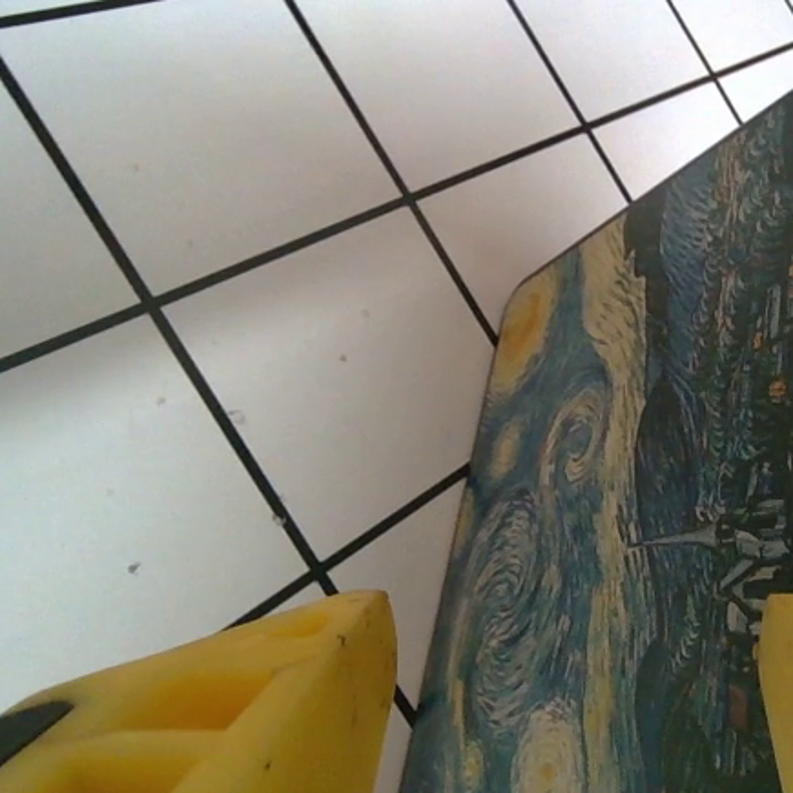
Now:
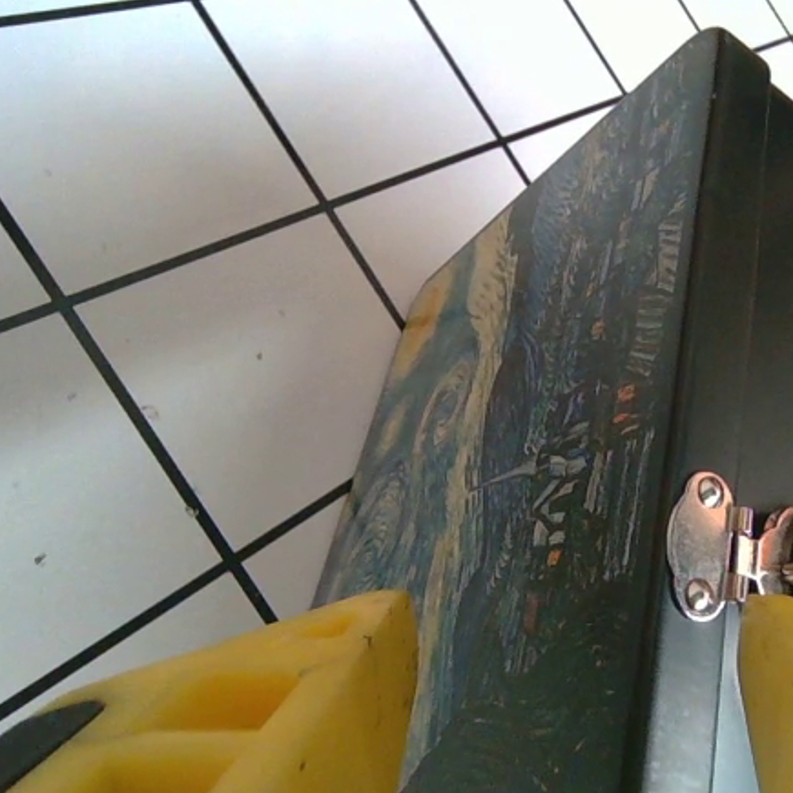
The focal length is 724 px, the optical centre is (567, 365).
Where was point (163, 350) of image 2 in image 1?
[248, 353]
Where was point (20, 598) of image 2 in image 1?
[117, 608]
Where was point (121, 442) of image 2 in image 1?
[209, 448]
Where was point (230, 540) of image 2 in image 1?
[316, 549]
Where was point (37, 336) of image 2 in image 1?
[127, 338]
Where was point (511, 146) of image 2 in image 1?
[595, 132]
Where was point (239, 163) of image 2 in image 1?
[321, 153]
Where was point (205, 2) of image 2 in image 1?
out of view
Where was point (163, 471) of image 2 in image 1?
[250, 478]
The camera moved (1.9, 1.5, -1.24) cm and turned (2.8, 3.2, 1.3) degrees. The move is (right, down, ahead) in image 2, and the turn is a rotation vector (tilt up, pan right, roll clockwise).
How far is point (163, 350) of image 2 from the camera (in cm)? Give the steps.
Same point in image 1: (248, 353)
Lens distortion: small
Corrected for the turn = (248, 353) rotated by (-2.8, -3.2, -1.3) degrees = (198, 396)
Shift in y = 396 - 350 = 46 px
Pixels from centre = 396 - 365 = 31 px
Depth = (focal length · move down - pixels from centre · move ahead) / shift = (724 · 1.5 - 31 · (-1.24)) / 46 = (1086 - (-38.44)) / 46 = 1124.44 / 46 = 24.4 cm
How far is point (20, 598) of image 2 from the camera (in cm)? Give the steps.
Same point in image 1: (117, 608)
Lens distortion: small
Corrected for the turn = (117, 608) rotated by (-2.8, -3.2, -1.3) degrees = (56, 669)
Shift in y = 669 - 598 = 71 px
Pixels from centre = 669 - 365 = 304 px
Depth = (focal length · move down - pixels from centre · move ahead) / shift = (724 · 1.5 - 304 · (-1.24)) / 71 = (1086 - (-376.96)) / 71 = 1462.96 / 71 = 20.6 cm
